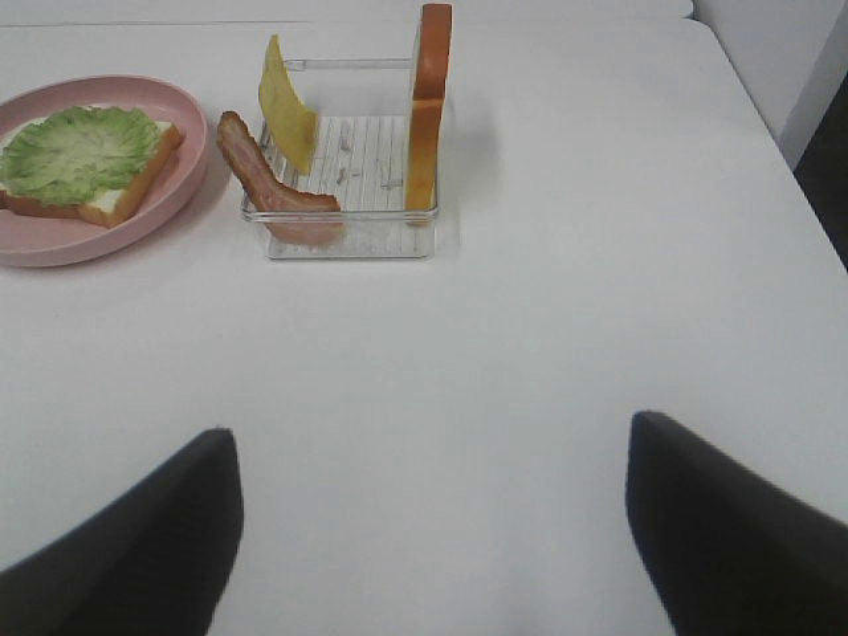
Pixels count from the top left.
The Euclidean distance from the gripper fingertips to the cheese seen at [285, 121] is 0.444 meters.
